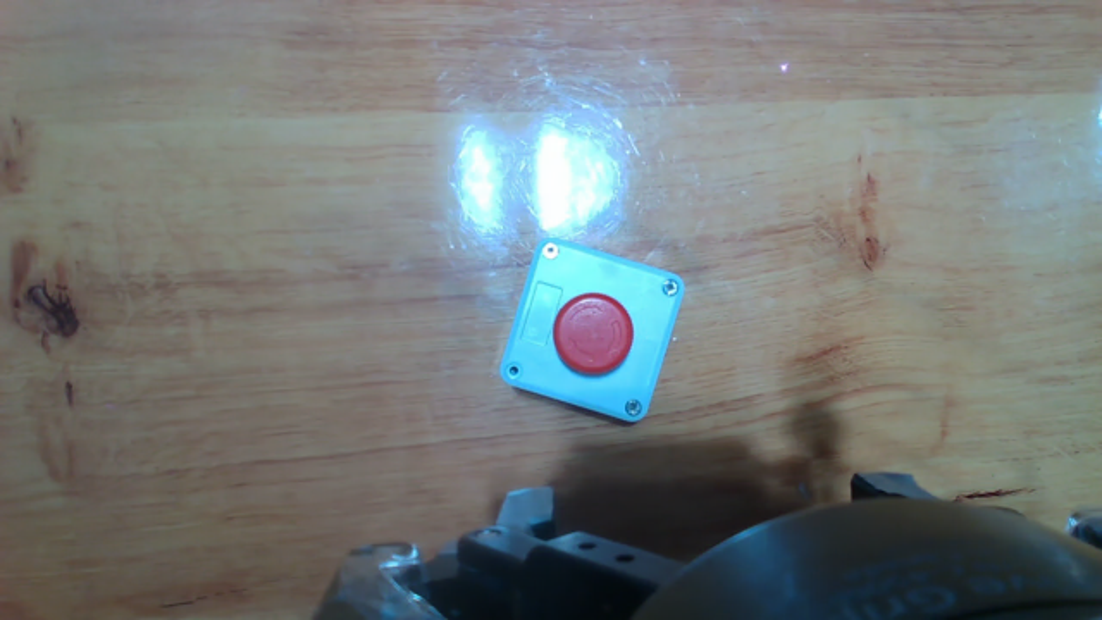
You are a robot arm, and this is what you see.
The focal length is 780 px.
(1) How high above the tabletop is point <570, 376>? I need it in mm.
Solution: Its height is 73 millimeters.
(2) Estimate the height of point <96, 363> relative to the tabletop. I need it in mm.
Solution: It's 0 millimeters up.
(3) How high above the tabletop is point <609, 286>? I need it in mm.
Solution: It's 70 millimeters up.
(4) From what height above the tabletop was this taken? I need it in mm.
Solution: It's 428 millimeters up.
